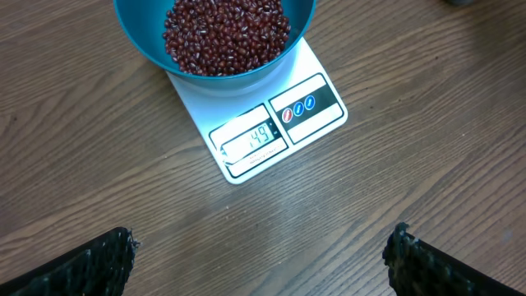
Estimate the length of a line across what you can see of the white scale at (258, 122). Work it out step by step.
Physical size: about 15.2 cm
Opposite edges: (200, 131), (320, 63)
Size in the image = sqrt((320 - 200)^2 + (131 - 63)^2) = 138 px
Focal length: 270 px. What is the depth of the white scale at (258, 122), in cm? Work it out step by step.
Depth = focal length * physical size / size in the image = 270 * 15.2 / 138 = 29.7 cm
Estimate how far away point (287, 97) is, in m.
0.292
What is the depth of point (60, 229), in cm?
28.0
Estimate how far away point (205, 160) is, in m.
0.298
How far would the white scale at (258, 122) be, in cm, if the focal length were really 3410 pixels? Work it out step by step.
Depth = focal length * physical size / size in the image = 3410 * 15.2 / 138 = 375.6 cm
